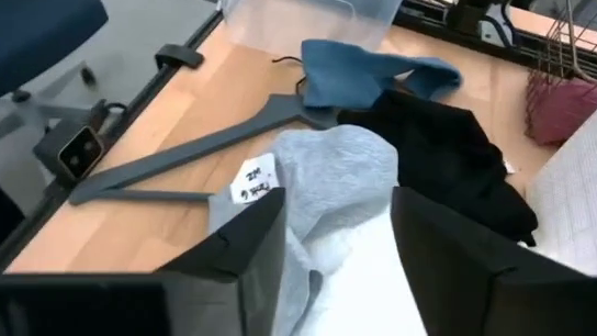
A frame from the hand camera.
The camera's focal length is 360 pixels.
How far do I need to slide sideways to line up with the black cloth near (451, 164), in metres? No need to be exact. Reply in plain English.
Laterally, the black cloth near (451, 164) lies away from the gripper tips by 0.14 metres right.
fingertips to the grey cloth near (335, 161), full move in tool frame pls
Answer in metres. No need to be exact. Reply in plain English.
The TCP reaches the grey cloth near (335, 161) after a tool-frame translation of 0.01 metres right, 0.05 metres down and 0.15 metres forward.
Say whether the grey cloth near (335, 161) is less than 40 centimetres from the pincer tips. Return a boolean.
True
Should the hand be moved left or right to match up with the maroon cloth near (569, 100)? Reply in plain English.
To grasp the maroon cloth near (569, 100), the jaws have to slide right.
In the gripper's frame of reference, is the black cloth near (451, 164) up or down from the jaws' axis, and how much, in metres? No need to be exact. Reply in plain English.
In the gripper's own frame, the vertical correction needed to align with the black cloth near (451, 164) is 0.09 metres down.
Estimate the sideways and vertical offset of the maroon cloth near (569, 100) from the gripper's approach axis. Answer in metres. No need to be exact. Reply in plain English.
Aligning the claw with the maroon cloth near (569, 100) in gripper coordinates takes 0.31 metres right and 0.05 metres down.
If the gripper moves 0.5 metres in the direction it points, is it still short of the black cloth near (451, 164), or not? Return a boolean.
False
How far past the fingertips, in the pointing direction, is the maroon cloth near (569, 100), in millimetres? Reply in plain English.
Along where the gripper points, the separation between its tips and the maroon cloth near (569, 100) is 317 millimetres.
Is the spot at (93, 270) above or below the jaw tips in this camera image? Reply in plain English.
The spot at (93, 270) appears below the jaw tips in the camera image.
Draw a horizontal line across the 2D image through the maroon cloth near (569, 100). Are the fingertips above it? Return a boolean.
False.
